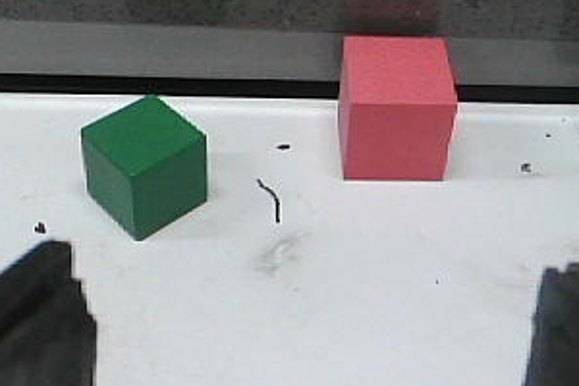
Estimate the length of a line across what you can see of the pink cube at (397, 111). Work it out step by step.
True size ≈ 8.1 cm
Edge pixels: (397, 37), (397, 178)
Size in the image = 178 − 37 = 141 px
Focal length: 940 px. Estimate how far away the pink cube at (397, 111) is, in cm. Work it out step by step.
Depth = focal length × true size / size in the image = 940 × 8.1 / 141 = 54.0 cm
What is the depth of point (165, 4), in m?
0.550
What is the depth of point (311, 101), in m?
0.598
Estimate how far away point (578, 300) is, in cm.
10.1
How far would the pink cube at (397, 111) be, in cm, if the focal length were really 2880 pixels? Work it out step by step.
Depth = focal length × true size / size in the image = 2880 × 8.1 / 141 = 165.4 cm
